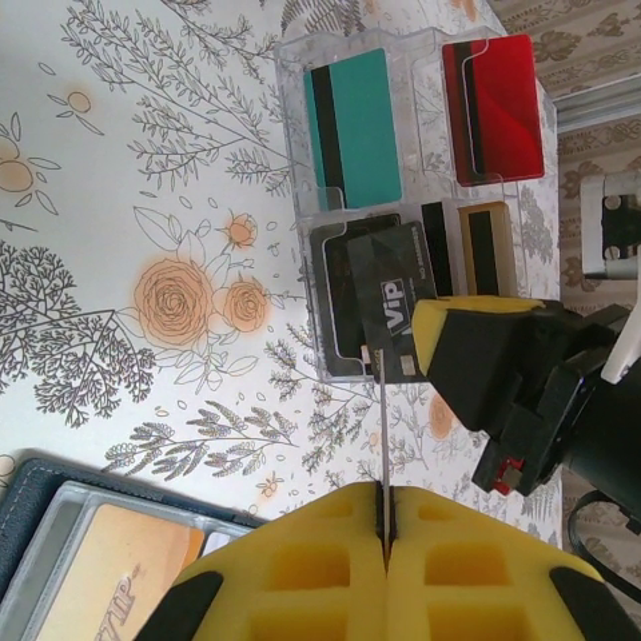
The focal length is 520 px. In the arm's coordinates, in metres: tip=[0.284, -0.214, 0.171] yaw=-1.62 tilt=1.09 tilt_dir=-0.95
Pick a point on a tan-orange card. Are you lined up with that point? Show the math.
Tan-orange card: pixel (132, 553)
Where the gripper would land if lowered straight down: (16, 456)
Gap right in the image: about 0.039 m
Gap up in the image: about -0.041 m
Image right, in the arm's axes = (cos(yaw), sin(yaw)) = (cos(-1.62), sin(-1.62)) = (-0.049, -0.999)
Image up, in the arm's axes = (-sin(yaw), cos(yaw)) = (0.999, -0.049)
Move = gap right * image right + gap up * image up = 0.039 * (-0.049, -0.999) + (-0.041) * (0.999, -0.049) = (-0.043, -0.037) m
Target = tip + move = (0.284, -0.214) + (-0.043, -0.037) = (0.241, -0.251) m
Length of the move = sqrt((-0.043)^2 + (-0.037)^2) = 0.057 m
Lined up (within 0.02 m)? 0.057 >= 0.02, so no
